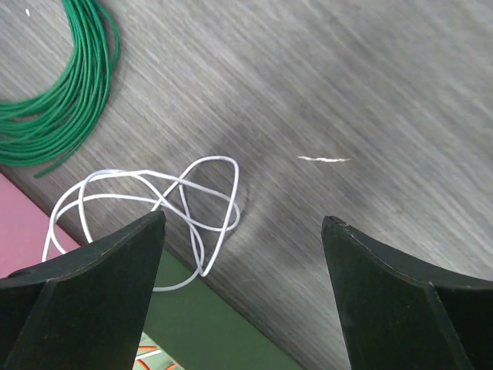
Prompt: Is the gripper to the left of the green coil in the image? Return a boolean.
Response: false

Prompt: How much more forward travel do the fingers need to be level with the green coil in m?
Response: That'd be 0.056 metres.

